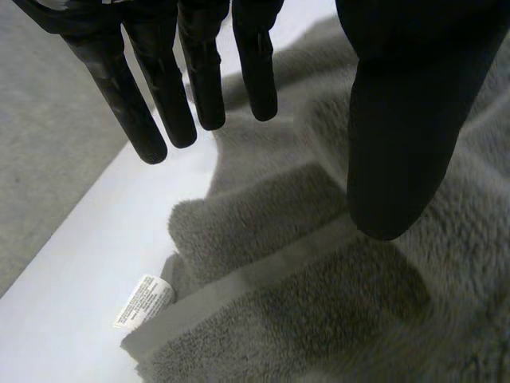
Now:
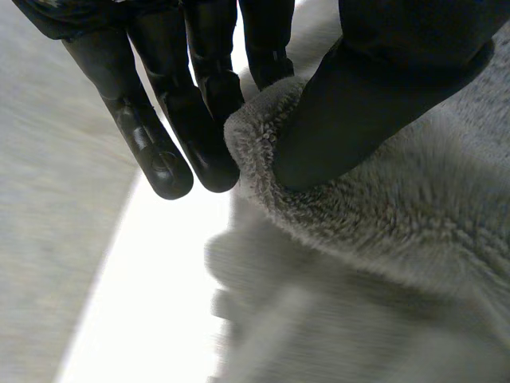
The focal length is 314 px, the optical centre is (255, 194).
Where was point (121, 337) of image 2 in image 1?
[67, 286]
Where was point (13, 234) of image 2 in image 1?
out of view
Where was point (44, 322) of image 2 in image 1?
out of view
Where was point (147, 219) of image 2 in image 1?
[128, 180]
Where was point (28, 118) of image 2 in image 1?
[38, 47]
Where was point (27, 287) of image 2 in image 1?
out of view
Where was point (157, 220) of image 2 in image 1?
[136, 183]
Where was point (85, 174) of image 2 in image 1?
[79, 119]
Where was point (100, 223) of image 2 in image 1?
[79, 172]
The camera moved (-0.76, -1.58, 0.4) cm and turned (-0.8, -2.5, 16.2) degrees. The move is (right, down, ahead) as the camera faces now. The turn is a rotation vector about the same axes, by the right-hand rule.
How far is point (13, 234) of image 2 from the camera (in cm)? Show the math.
Match in image 1: out of view, so can't triangulate
Estimated depth ≈ 51.4 cm
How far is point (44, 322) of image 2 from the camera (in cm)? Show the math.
Match in image 1: out of view, so can't triangulate
Estimated depth ≈ 54.1 cm
